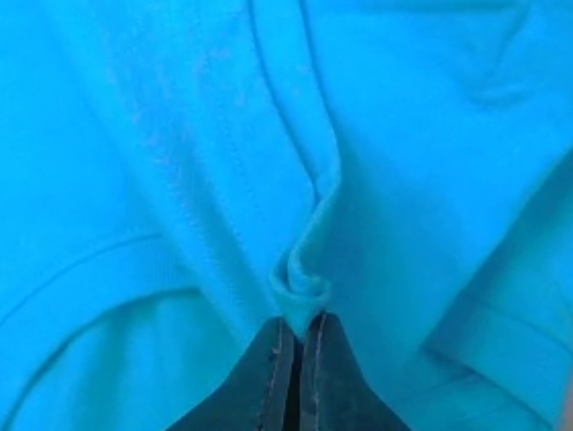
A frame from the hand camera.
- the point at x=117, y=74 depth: 20cm
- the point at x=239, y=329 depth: 18cm
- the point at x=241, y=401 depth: 10cm
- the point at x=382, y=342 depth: 19cm
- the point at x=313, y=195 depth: 18cm
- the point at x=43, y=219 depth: 22cm
